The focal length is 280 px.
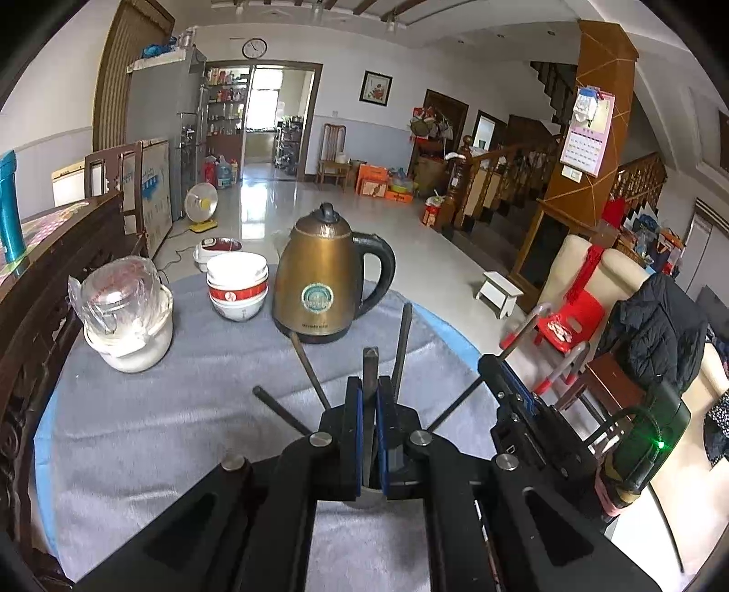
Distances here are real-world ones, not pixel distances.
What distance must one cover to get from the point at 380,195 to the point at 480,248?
6.517ft

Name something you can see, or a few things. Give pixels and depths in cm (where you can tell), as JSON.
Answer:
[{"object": "grey cloth", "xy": [182, 410], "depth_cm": 33.2}, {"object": "thin stick", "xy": [524, 330]}, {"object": "metal holder", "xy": [365, 495]}, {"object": "plastic-wrapped glass jar", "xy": [123, 314]}, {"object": "bronze kettle", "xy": [319, 283], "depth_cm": 43.6}]

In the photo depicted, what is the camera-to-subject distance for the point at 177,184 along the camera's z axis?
6.525 feet

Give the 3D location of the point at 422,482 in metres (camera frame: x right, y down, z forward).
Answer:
(0.016, 0.047, 0.066)

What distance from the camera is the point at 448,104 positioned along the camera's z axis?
3.833 metres

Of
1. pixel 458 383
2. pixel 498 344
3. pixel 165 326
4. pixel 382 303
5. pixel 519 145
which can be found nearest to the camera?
pixel 165 326

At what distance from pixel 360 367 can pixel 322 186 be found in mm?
4084

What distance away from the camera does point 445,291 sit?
2.027m

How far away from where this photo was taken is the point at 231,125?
3.182 m

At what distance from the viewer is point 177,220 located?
7.303 feet

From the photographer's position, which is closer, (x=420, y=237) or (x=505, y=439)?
(x=505, y=439)

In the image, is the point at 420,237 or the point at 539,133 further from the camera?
the point at 539,133

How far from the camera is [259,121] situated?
3480 millimetres

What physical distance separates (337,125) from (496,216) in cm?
277.8

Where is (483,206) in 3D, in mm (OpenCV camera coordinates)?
(1449, -1282, 2993)

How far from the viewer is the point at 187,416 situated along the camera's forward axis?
327mm

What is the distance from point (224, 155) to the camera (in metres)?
3.290

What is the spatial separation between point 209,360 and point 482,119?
19.655 ft
